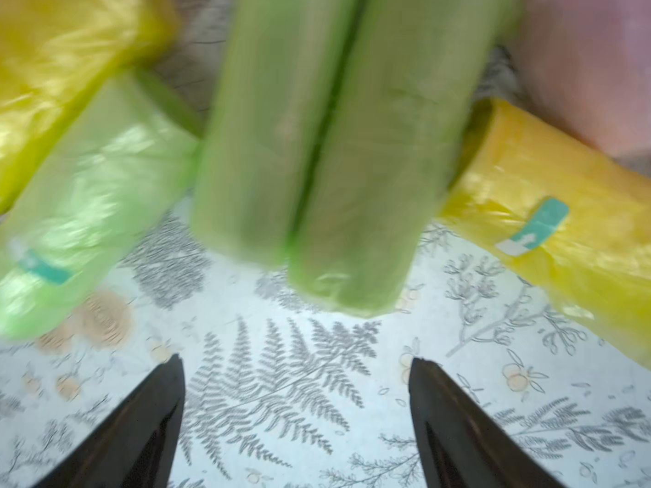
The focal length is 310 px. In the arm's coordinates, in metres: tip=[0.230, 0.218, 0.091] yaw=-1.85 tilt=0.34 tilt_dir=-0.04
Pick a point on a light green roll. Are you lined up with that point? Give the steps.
Light green roll: at (117, 171)
Going straight down, the gripper lands at: (307, 278)
Offset right in the image: about -0.084 m
Offset up in the image: about 0.059 m
Image right, in the arm's axes = (cos(yaw), sin(yaw)) = (cos(-1.85), sin(-1.85)) = (-0.276, -0.961)
Image up, in the arm's axes = (-sin(yaw), cos(yaw)) = (0.961, -0.276)
Move = offset right * image right + offset up * image up = -0.084 * (-0.276, -0.961) + 0.059 * (0.961, -0.276) = (0.080, 0.064) m
Goal = tip + move = (0.230, 0.218) + (0.080, 0.064) = (0.310, 0.282) m
Distance to move = sqrt(0.080^2 + 0.064^2) = 0.102 m
Lined up (within 0.02 m)? 0.102 >= 0.02, so no
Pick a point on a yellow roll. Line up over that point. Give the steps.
Yellow roll: at (637, 265)
Going straight down, the gripper lands at: (307, 278)
Offset right in the image: about 0.133 m
Offset up in the image: about 0.027 m
Image right, in the arm's axes = (cos(yaw), sin(yaw)) = (cos(-1.85), sin(-1.85)) = (-0.276, -0.961)
Image up, in the arm's axes = (-sin(yaw), cos(yaw)) = (0.961, -0.276)
Move = offset right * image right + offset up * image up = 0.133 * (-0.276, -0.961) + 0.027 * (0.961, -0.276) = (-0.011, -0.135) m
Goal = tip + move = (0.230, 0.218) + (-0.011, -0.135) = (0.219, 0.083) m
Distance to move = sqrt((-0.011)^2 + (-0.135)^2) = 0.135 m
Lined up to begin with (within 0.02 m)? 0.135 >= 0.02, so no
